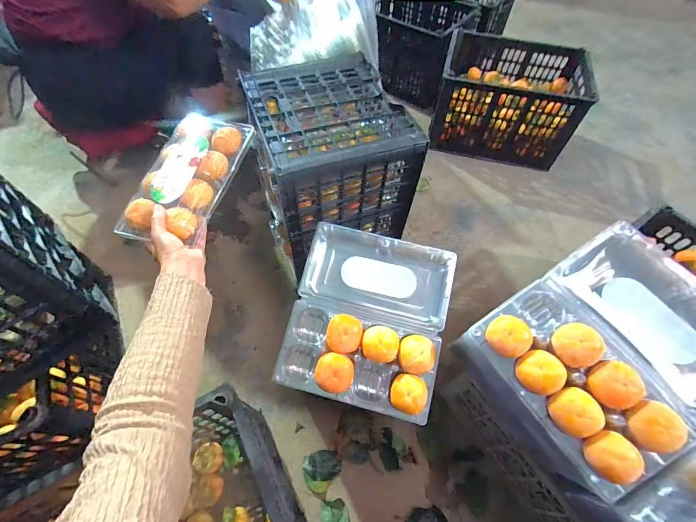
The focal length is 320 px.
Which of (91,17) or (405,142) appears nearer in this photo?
(405,142)

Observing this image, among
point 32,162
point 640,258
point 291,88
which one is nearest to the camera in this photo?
point 640,258

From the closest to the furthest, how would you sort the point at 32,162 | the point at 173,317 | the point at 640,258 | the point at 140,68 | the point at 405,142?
the point at 173,317
the point at 640,258
the point at 405,142
the point at 140,68
the point at 32,162

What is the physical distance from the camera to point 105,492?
236 mm

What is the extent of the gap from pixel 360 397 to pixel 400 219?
434 mm

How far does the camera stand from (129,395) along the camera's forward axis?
1.078 feet

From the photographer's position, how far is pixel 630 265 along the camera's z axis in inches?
19.06

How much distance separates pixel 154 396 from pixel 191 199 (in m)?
0.307

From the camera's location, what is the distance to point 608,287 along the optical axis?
1.655ft

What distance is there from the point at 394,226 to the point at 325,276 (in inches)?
10.94

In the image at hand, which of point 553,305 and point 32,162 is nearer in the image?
point 553,305

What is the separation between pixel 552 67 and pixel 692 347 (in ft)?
3.883

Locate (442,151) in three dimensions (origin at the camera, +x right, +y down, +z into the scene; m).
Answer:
(0.393, -0.459, 1.353)

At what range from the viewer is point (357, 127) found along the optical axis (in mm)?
672

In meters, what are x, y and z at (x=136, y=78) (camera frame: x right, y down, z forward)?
(-0.691, -0.599, 1.062)

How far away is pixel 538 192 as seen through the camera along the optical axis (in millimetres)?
1188

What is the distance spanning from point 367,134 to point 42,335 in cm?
66.9

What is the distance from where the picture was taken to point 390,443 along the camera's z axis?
74.0cm

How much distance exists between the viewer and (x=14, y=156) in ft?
3.944

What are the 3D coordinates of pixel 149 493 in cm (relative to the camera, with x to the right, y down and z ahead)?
(-15.0, 17.6, 24.6)

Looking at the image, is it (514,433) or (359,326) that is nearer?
(359,326)

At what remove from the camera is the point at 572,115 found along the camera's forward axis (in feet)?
3.524

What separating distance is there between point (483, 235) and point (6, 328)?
1170mm
